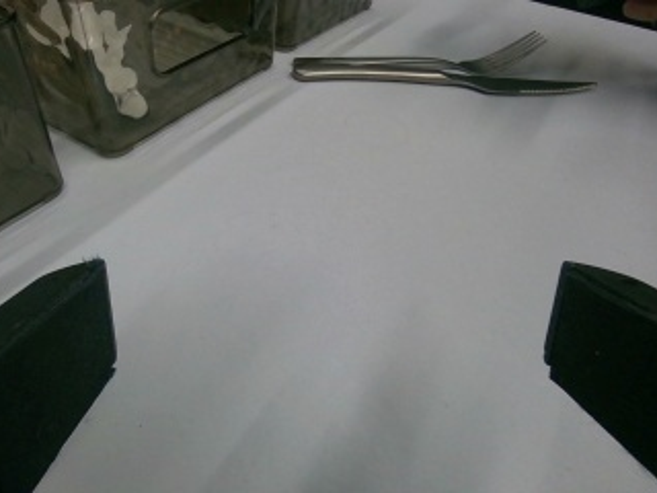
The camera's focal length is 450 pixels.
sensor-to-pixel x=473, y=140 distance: 28.4 cm
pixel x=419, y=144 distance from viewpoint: 27.1 cm
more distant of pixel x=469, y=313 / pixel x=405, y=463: pixel x=469, y=313
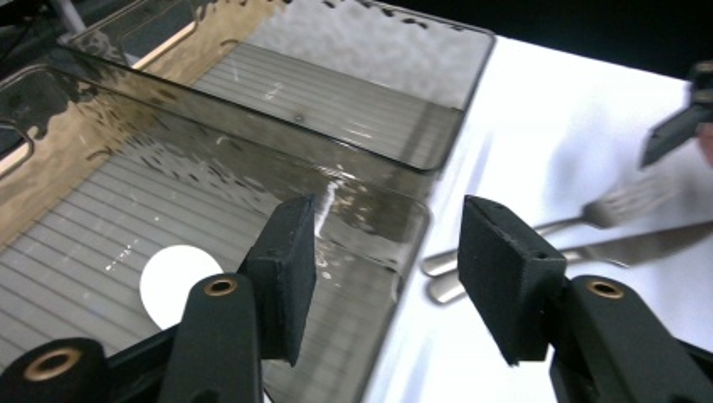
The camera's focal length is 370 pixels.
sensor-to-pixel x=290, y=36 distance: 34.3 cm
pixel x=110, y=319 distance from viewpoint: 21.1 cm
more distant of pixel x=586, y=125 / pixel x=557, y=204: pixel x=586, y=125
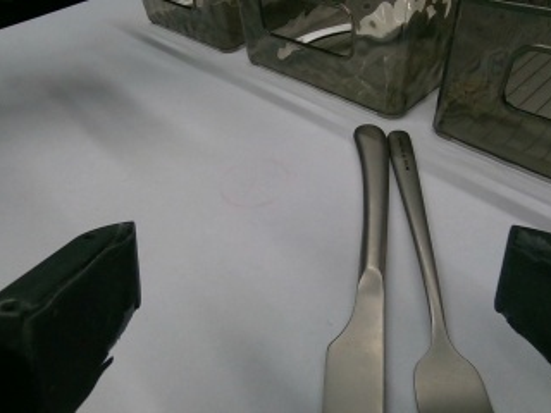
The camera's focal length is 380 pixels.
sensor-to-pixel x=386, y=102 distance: 22.7 cm
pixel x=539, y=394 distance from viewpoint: 12.1 cm
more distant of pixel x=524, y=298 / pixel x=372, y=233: pixel x=372, y=233
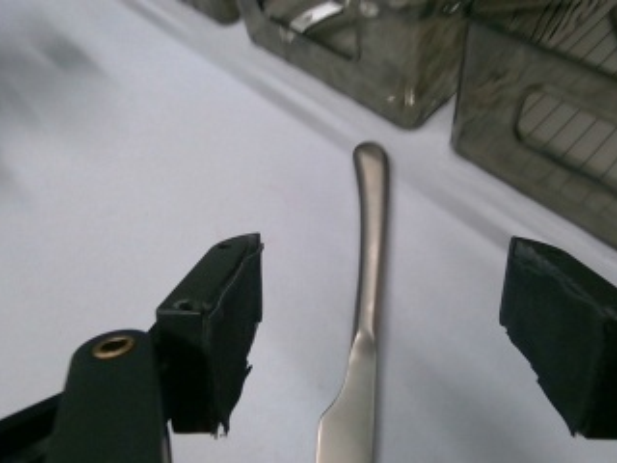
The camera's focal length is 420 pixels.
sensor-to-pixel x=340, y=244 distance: 20.0 cm
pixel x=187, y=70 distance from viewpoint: 29.5 cm
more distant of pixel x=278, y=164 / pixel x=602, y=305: pixel x=278, y=164
